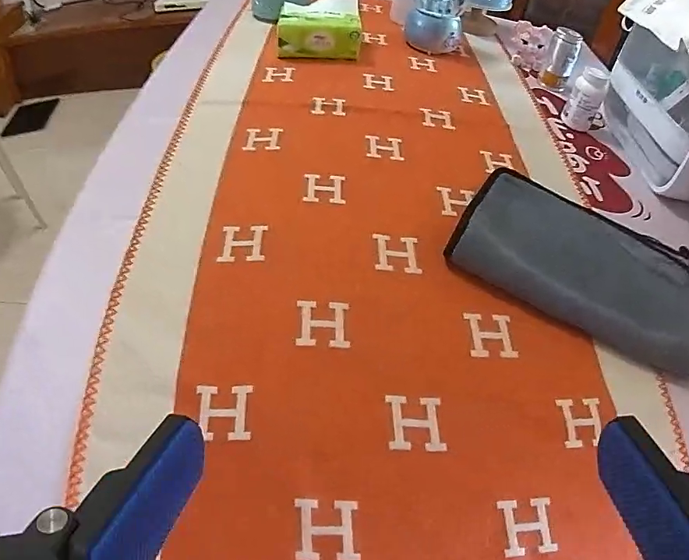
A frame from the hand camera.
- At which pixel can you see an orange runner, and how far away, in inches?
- (383, 350), 15.6 inches
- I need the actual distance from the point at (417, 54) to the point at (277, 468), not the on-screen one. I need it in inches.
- 27.7 inches.
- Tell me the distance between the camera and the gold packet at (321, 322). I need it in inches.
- I can't tell, because I don't see any gold packet.
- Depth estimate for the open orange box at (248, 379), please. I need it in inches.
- I don't see any open orange box in this image.
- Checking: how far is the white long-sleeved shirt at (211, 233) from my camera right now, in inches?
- I don't see any white long-sleeved shirt in this image.
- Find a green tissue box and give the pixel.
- (319, 31)
